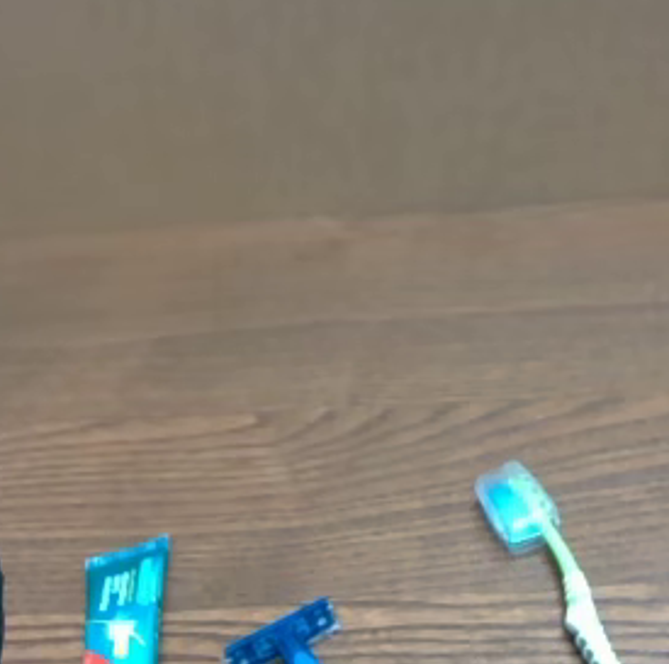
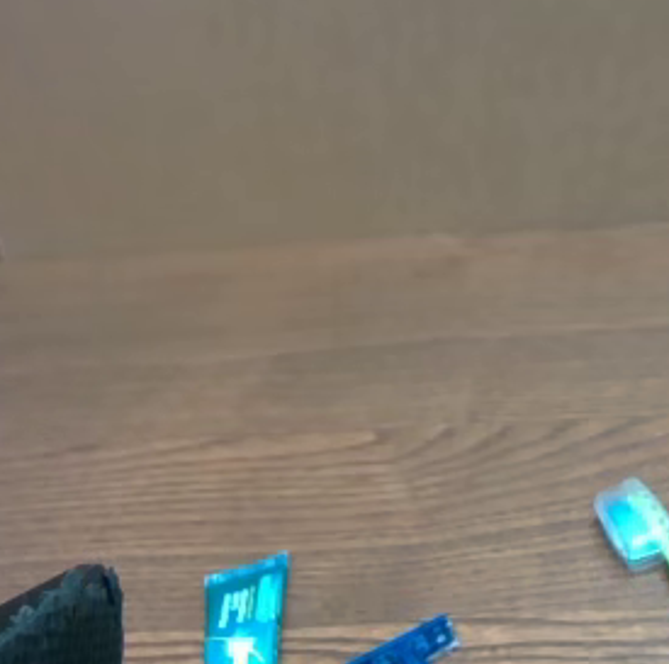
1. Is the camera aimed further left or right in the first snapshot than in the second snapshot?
Right
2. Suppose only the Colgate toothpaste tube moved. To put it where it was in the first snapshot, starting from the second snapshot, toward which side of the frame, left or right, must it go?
Left
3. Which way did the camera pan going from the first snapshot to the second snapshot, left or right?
Left
